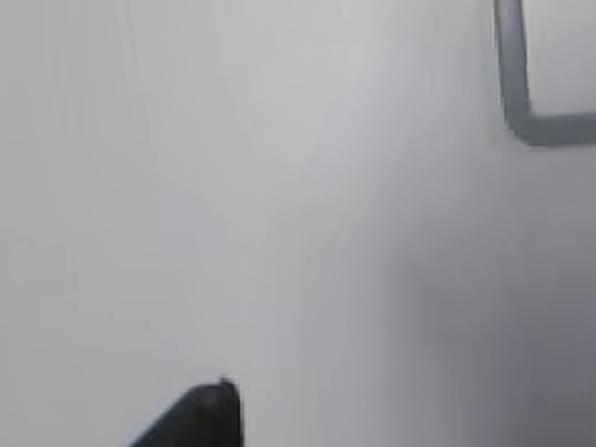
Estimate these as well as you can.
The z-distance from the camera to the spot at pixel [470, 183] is 12.0 inches.
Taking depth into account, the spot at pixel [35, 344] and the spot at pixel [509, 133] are 6.5 inches apart.
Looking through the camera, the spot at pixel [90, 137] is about 12.7 inches away.
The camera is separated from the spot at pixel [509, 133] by 11.8 inches.
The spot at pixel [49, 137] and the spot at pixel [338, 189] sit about 3.6 inches from each other.
